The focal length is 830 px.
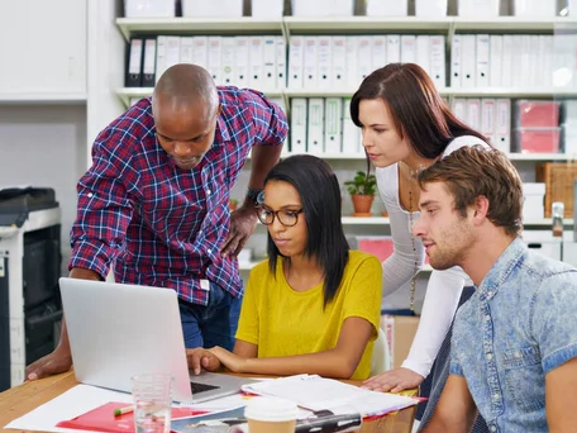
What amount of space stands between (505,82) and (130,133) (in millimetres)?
2304

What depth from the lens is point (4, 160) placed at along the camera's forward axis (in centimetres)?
428

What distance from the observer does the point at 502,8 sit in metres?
4.08

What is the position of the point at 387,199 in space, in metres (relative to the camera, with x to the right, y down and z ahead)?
(0.25, -0.04, 2.09)

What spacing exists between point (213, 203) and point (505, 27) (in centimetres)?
223

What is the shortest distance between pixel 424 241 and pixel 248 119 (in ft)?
2.97

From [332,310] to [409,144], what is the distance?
41 centimetres

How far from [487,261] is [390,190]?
65 cm

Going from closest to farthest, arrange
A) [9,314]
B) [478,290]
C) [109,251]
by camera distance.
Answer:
[478,290], [109,251], [9,314]

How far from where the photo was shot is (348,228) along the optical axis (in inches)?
165

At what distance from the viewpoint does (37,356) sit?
3.72 meters

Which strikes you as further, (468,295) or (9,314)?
(9,314)

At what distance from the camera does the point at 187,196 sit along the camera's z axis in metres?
2.09

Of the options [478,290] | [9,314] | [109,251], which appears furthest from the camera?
[9,314]

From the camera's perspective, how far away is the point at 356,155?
380cm

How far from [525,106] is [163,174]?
2257 mm

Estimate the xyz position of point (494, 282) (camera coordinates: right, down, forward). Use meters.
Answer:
(0.34, 0.11, 1.38)

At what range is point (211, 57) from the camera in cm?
388

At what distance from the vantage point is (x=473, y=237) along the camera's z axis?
1.43 meters

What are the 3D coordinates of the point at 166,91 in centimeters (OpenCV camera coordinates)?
(-26, -27, 178)

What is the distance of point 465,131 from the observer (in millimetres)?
1899

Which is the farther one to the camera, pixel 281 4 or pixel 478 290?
pixel 281 4

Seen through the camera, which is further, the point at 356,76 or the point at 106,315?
the point at 356,76
